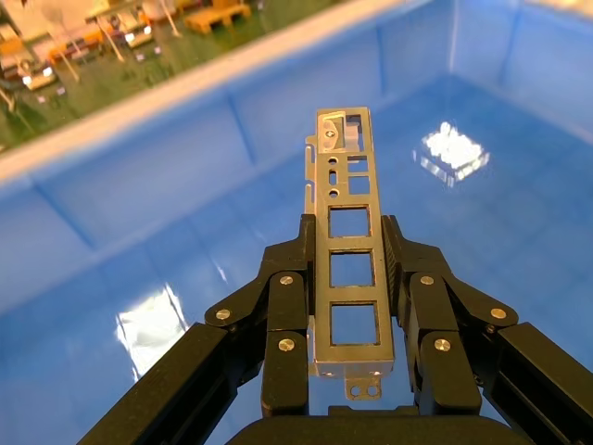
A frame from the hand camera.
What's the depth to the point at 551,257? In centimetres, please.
22.7 centimetres
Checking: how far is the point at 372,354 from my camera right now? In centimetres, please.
13.1 centimetres
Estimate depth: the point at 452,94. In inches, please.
13.5 inches
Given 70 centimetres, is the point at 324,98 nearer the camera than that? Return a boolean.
True
